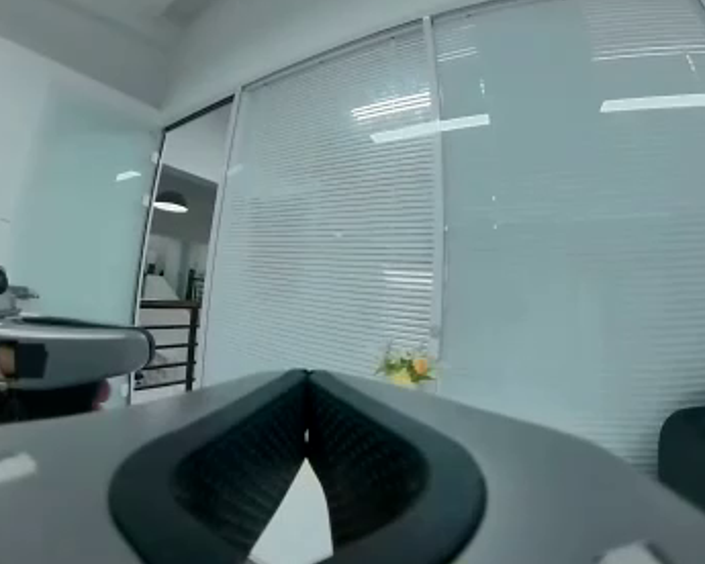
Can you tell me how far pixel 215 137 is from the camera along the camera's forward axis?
2.02 meters

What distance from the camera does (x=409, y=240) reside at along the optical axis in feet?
3.38

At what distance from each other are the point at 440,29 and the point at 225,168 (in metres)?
1.26

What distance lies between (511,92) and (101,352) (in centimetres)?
120.6

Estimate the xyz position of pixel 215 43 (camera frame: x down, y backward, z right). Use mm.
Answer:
(-1733, -1692, -977)

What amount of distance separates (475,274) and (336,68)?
3.642 ft

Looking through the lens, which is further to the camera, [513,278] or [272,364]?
[272,364]

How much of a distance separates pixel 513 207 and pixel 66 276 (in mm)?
2367

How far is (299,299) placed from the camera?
47.87 inches

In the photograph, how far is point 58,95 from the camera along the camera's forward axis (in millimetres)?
1216

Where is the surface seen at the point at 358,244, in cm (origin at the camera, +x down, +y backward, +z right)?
(-13.6, -111.8, 2.4)

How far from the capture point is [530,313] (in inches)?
33.44

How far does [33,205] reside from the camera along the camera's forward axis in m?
1.24

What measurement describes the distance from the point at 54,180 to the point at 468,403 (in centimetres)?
242.7

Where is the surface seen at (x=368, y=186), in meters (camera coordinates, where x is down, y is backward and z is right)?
(-0.351, -1.115, 0.066)

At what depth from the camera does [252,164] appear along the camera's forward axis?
55.99 inches

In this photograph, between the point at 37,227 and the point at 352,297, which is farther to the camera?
the point at 37,227

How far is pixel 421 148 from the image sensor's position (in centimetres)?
102.4

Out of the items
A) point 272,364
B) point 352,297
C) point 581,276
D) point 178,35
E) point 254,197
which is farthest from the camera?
point 178,35

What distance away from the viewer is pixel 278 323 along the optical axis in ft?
4.12

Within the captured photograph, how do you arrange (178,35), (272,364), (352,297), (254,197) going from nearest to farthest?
(352,297), (272,364), (254,197), (178,35)

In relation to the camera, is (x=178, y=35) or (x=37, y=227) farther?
(x=178, y=35)

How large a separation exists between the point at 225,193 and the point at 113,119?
1218 millimetres
